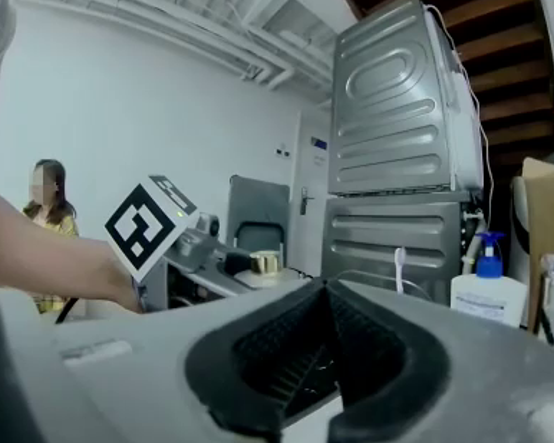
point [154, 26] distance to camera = 58 in
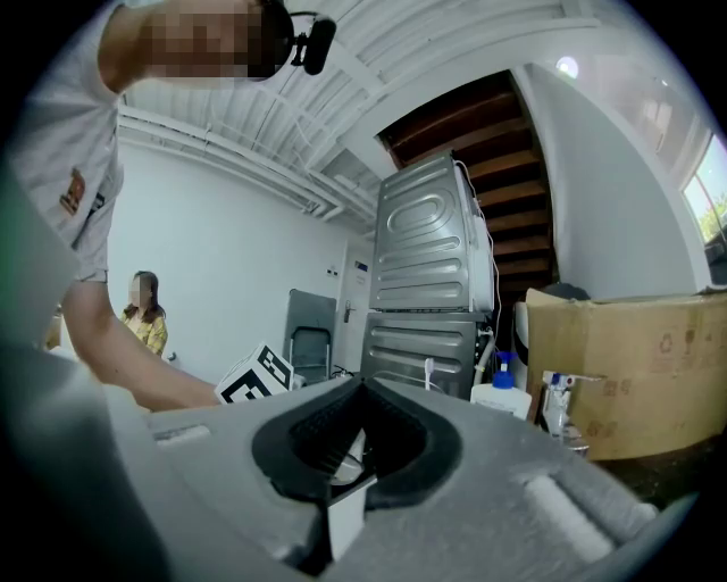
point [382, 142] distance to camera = 53 in
